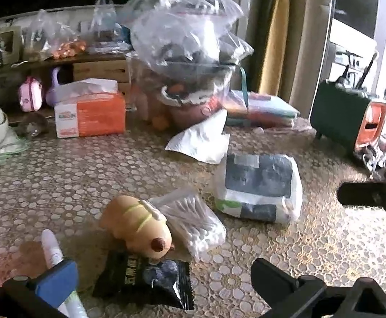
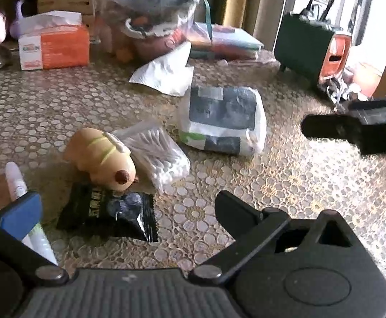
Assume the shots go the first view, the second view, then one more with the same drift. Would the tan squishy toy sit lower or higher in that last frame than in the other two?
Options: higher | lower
higher
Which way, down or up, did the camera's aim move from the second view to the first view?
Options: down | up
up
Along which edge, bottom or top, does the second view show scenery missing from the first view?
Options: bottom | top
bottom
